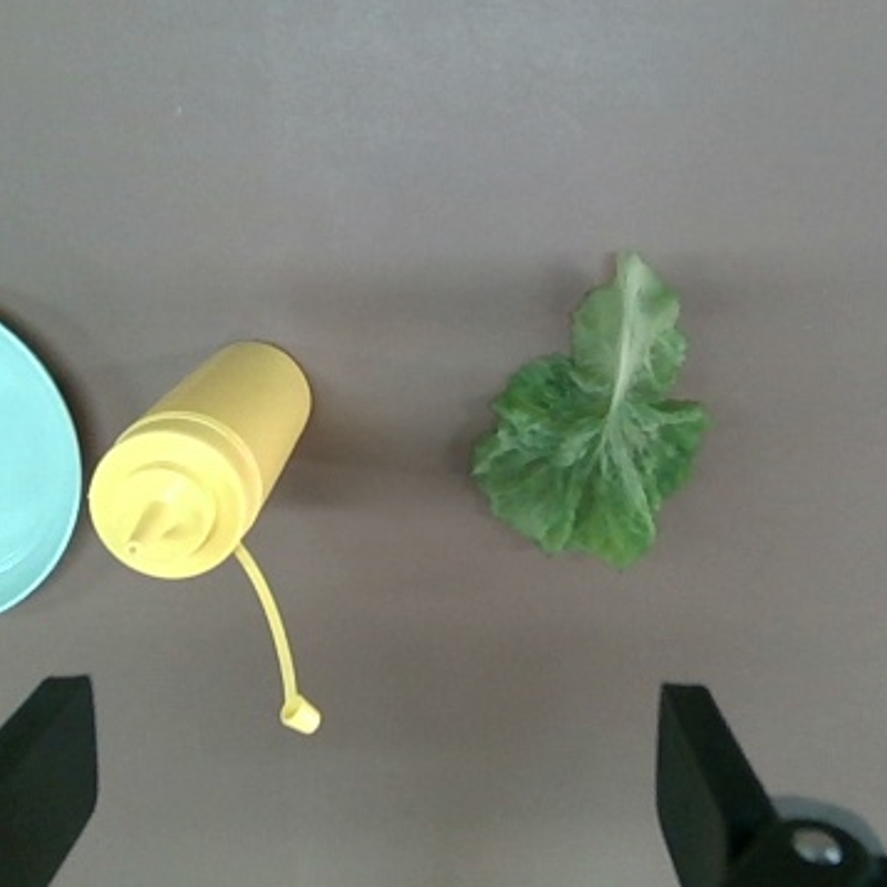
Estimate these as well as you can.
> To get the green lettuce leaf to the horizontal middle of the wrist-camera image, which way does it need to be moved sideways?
left
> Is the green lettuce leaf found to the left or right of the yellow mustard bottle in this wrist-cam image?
right
